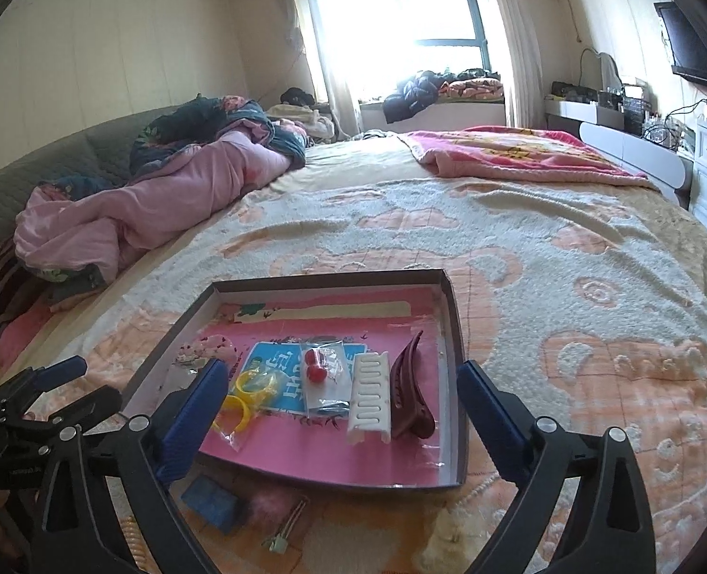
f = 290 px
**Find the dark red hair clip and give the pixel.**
x=409, y=394

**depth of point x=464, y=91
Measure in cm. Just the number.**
209.1

